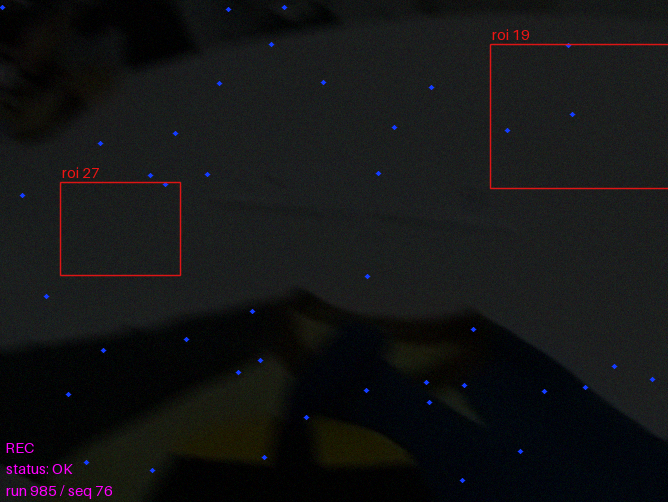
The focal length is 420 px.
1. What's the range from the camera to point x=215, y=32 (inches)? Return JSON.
{"value_in": 93.5}
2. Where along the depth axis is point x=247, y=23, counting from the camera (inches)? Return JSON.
{"value_in": 101.6}
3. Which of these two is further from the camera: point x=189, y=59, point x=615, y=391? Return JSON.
{"value": "point x=189, y=59"}
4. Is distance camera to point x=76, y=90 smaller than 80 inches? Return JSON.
{"value": true}
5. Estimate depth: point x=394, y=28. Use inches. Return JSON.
{"value_in": 29.0}
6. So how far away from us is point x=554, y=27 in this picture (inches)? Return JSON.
{"value_in": 23.2}
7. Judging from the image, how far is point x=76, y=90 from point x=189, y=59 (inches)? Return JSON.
{"value_in": 13.4}
